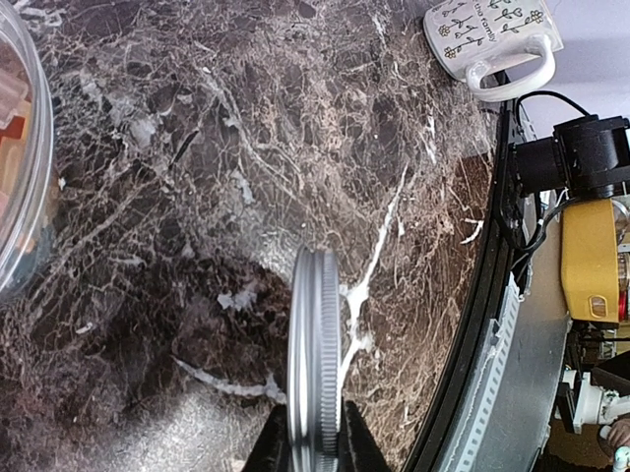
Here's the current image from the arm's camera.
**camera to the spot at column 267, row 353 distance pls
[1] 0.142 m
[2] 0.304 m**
[1]

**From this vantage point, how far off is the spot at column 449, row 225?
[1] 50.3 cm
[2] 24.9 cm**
[2]

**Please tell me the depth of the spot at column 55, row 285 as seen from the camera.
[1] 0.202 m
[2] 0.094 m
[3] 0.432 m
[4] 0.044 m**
[2]

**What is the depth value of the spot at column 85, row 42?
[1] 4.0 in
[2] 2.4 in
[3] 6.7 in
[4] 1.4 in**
[1]

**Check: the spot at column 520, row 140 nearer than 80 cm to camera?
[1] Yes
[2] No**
[1]

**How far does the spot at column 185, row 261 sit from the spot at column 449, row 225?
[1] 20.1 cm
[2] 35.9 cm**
[1]

